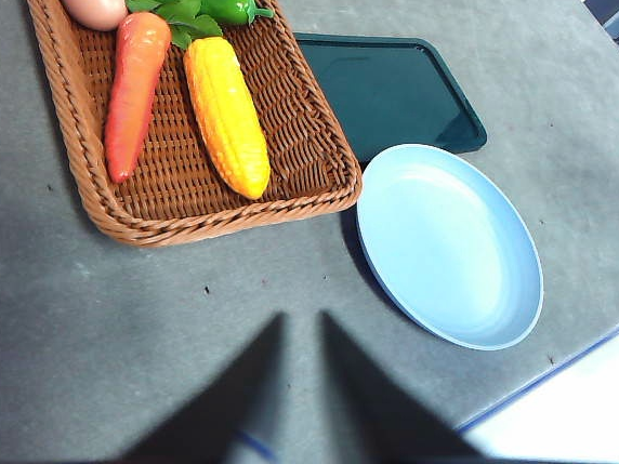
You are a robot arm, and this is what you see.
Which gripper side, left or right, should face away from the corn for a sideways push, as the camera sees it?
right
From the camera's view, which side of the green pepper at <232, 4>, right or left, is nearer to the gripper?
right
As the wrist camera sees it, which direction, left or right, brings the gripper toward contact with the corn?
left
